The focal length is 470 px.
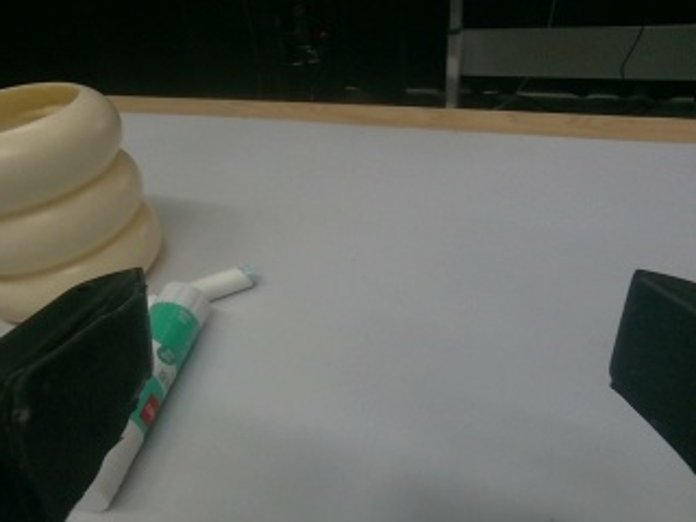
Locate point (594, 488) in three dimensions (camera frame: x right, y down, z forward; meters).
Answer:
(0.081, 0.075, 0.157)

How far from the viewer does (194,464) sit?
0.174 m

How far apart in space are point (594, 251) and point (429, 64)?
1.681 metres

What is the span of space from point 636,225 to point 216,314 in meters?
0.233

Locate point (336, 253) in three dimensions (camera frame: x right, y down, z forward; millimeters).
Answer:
(-7, -4, 269)

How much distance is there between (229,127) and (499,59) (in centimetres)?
140.1

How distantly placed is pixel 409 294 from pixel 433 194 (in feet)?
0.318

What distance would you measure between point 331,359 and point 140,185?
14.0cm

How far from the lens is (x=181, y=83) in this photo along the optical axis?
5.082 ft

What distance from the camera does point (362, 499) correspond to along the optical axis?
16.0 centimetres

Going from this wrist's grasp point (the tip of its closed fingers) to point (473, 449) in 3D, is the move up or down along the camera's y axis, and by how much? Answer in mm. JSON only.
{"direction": "down", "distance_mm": 61}

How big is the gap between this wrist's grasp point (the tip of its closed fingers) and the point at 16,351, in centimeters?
7.2

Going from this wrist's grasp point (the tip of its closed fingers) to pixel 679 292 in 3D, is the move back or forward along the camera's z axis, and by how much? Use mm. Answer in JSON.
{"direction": "back", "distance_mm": 36}

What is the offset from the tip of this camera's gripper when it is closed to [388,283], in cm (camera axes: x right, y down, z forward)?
(1.6, 0.5, 13.3)

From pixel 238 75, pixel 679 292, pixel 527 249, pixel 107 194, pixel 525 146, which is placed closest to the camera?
pixel 679 292

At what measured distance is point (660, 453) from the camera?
16.5 centimetres

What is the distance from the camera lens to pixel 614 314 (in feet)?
0.710

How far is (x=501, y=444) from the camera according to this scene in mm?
172

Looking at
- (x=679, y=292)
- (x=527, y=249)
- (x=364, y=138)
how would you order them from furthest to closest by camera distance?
(x=364, y=138)
(x=527, y=249)
(x=679, y=292)

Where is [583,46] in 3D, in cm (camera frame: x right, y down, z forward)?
(70.8, -64.4, 143.5)

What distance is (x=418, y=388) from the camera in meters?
0.193

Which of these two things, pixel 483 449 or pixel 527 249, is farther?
pixel 527 249

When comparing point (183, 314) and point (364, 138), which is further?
point (364, 138)

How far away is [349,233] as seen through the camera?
0.930 feet

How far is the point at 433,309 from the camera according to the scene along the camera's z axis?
228 mm

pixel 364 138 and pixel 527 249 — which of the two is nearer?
pixel 527 249

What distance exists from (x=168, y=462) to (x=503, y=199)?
236 millimetres
